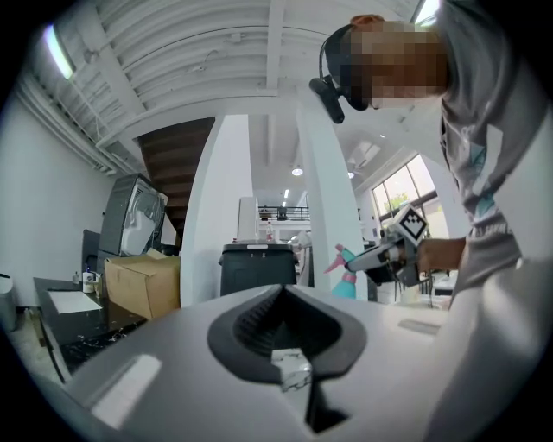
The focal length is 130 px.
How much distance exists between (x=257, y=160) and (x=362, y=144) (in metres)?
4.885

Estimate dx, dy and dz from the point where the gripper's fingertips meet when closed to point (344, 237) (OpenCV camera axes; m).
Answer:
(0.318, 0.032, 0.489)

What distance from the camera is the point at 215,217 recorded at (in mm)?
1102

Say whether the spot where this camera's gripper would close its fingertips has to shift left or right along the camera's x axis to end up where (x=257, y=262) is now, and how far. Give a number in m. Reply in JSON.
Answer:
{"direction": "left", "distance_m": 0.144}

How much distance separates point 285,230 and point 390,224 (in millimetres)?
6136

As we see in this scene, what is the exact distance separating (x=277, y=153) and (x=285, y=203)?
2592 mm

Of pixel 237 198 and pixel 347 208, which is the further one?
pixel 237 198

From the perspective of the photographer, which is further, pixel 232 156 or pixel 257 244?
pixel 232 156

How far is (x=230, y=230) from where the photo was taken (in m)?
1.547

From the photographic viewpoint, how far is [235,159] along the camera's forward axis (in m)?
1.699

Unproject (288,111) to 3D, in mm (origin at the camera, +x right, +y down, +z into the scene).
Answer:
(105, -1168, 1149)

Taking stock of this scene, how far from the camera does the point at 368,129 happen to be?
3.781m

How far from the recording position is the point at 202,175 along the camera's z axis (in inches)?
35.35

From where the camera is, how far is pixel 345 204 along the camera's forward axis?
0.654m

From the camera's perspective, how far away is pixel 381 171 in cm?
541.0

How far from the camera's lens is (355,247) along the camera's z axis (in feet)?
1.936

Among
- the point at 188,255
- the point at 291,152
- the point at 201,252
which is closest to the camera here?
the point at 188,255

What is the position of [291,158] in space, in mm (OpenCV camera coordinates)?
(673, -3154, 6175)

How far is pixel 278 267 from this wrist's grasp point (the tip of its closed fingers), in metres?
0.782

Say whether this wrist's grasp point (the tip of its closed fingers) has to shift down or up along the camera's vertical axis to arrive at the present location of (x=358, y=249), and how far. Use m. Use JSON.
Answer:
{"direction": "down", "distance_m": 0.094}

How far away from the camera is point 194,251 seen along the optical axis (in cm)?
75.3

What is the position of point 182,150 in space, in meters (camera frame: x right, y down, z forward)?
(-1.386, -1.020, 1.502)

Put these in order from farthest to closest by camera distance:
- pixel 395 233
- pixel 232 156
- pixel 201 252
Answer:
pixel 232 156 → pixel 201 252 → pixel 395 233

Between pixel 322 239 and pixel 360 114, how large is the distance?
5.419 ft

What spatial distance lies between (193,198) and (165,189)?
169.5cm

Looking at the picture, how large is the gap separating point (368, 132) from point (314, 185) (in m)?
5.655

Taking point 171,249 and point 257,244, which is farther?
point 171,249
